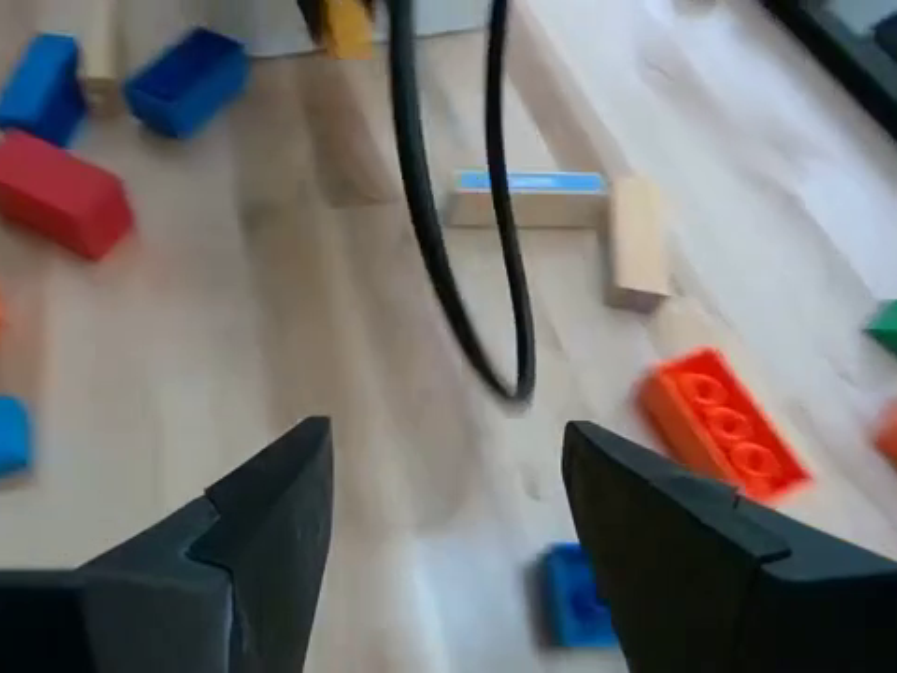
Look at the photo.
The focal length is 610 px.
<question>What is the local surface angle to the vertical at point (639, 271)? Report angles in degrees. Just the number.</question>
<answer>89</answer>
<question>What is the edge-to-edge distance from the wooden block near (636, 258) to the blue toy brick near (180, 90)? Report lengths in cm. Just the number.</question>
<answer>20.7</answer>
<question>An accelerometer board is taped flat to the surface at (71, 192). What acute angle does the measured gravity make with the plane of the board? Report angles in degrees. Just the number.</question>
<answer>88</answer>
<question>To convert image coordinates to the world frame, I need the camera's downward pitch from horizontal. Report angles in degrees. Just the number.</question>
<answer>57</answer>
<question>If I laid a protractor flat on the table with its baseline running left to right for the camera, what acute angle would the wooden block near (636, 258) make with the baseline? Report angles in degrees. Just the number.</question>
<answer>84</answer>
